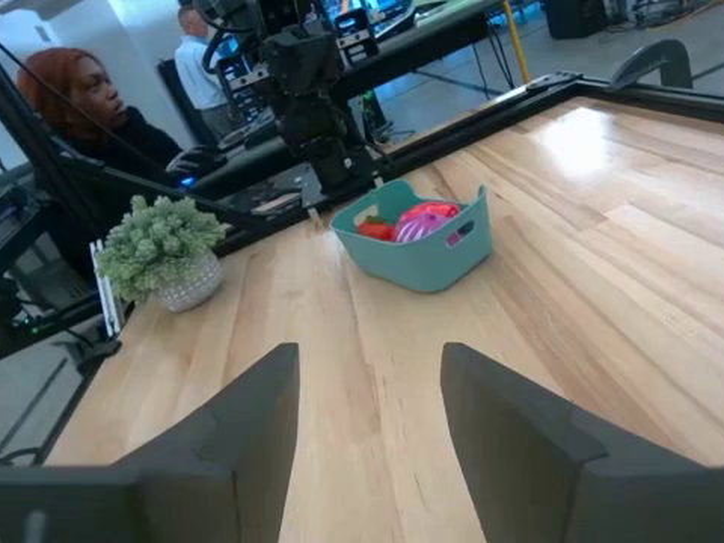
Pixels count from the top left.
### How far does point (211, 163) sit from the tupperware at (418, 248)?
About 86.1 centimeters

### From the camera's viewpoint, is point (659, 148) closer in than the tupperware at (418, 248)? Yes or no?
No

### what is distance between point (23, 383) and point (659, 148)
About 358.4 centimeters

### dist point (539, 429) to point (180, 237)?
About 56.2 centimeters

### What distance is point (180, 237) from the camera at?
About 57.2 centimeters

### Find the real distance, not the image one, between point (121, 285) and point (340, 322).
About 29.1 centimeters

